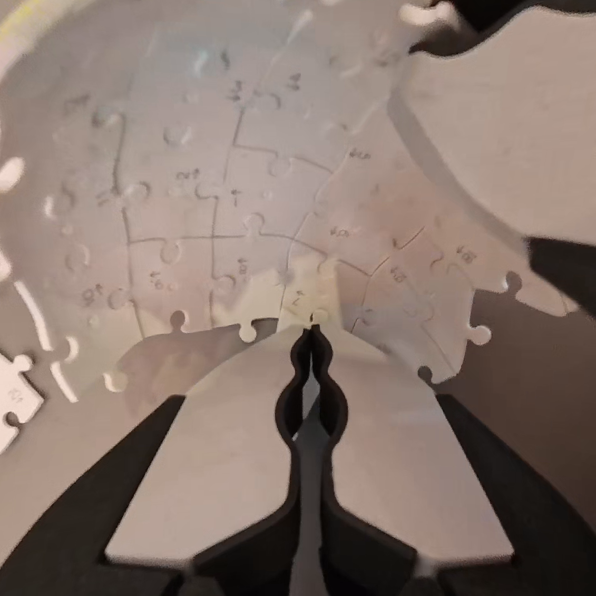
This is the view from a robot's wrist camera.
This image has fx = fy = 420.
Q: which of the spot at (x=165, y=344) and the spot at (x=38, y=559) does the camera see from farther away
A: the spot at (x=165, y=344)
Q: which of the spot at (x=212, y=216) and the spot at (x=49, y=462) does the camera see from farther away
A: the spot at (x=49, y=462)
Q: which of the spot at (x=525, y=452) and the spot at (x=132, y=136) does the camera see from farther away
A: the spot at (x=525, y=452)
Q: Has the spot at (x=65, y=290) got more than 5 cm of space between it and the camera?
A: yep
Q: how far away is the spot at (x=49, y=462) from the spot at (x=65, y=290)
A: ~9.1 cm
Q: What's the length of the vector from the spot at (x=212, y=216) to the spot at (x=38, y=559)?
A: ~8.5 cm
